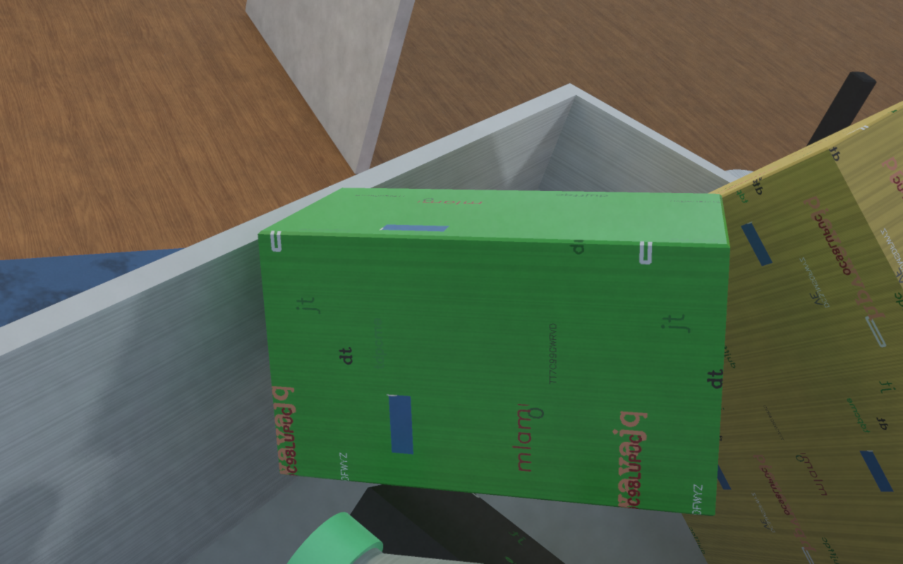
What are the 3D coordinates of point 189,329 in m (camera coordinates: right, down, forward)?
(-0.080, 0.015, 0.282)

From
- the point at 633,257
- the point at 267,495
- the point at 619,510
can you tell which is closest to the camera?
the point at 633,257

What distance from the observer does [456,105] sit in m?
2.309

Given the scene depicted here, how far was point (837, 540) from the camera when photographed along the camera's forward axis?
324 mm

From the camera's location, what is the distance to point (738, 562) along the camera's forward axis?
1.262ft

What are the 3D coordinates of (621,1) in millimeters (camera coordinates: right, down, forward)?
(622, -1026, 3365)

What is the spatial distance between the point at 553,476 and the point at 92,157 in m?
1.633

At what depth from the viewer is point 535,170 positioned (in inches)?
17.95

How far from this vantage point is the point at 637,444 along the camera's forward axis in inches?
9.77

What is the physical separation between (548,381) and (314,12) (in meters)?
1.898

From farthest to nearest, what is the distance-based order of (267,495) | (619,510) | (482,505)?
(619,510)
(267,495)
(482,505)

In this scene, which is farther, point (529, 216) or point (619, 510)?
point (619, 510)

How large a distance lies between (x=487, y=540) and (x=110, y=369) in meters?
0.147

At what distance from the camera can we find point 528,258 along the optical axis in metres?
0.241

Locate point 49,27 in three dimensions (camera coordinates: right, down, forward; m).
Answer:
(-0.888, -0.561, 2.034)

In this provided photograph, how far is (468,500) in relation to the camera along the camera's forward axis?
1.185 feet

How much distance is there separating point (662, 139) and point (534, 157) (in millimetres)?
60

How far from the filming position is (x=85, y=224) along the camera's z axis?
1.556 meters

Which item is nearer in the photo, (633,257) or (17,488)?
(633,257)

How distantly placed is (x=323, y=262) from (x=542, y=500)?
24.9cm

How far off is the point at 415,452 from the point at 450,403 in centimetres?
2.0

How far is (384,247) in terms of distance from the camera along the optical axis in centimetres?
25.0
